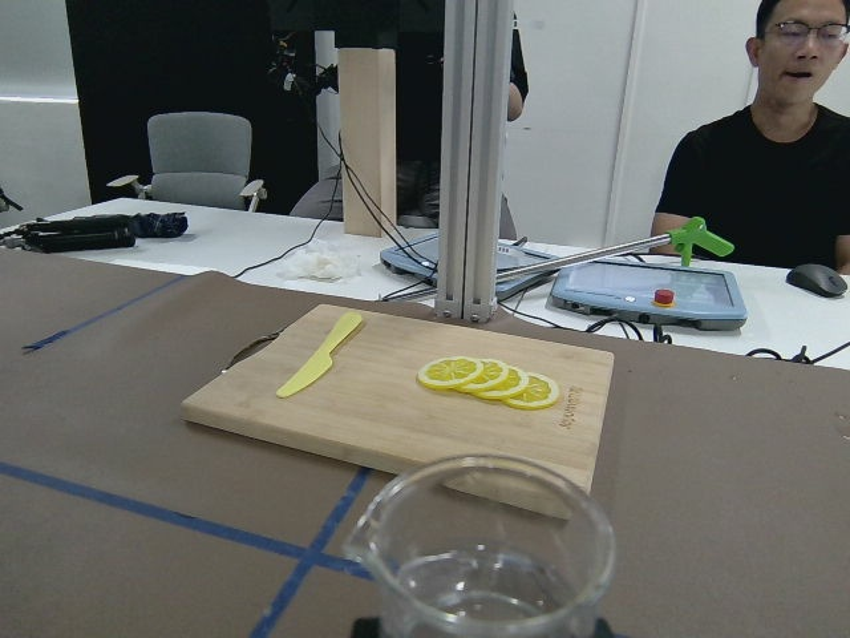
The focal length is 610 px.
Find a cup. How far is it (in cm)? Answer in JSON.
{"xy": [481, 565], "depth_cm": 14.7}
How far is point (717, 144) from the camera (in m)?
1.464
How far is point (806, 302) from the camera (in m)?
1.071
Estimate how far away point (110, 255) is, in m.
1.238
